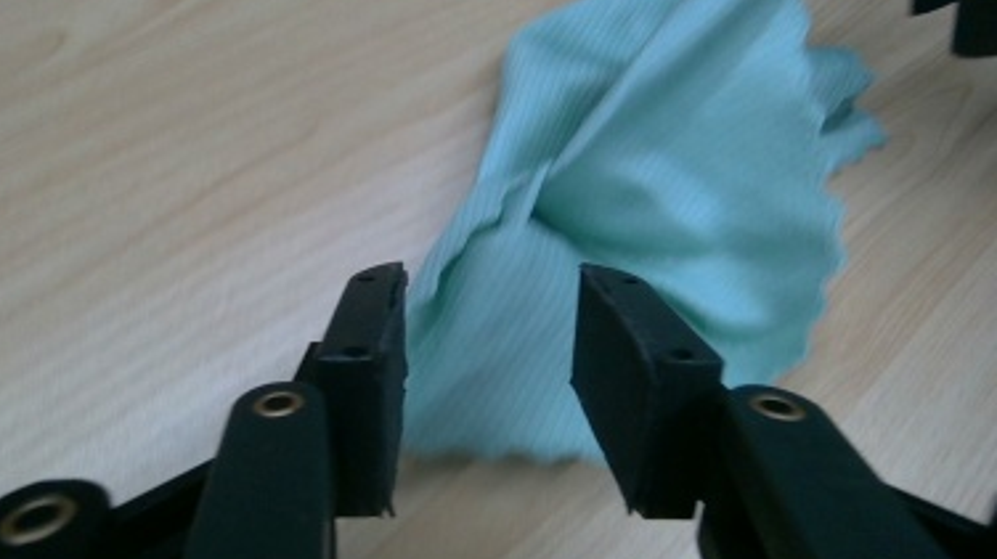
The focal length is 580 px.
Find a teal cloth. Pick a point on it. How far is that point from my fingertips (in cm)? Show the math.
Where the fingertips would meet: pixel (487, 311), depth ≈ 11.2 cm
Teal cloth: pixel (680, 125), depth ≈ 16.3 cm
Forward = object depth - fingertip depth = 16.3 - 11.2 = 5.1 cm
Right of the fingertips ≈ 6.0 cm
Down from the fingertips ≈ -5.0 cm
Distance = sqrt(forward^2 + right^2 + down^2) = sqrt(5.1^2 + 6.0^2 + (-5.0)^2) = 9.3 cm
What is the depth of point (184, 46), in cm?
21.3
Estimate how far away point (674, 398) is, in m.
0.07
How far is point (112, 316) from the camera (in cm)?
15.8
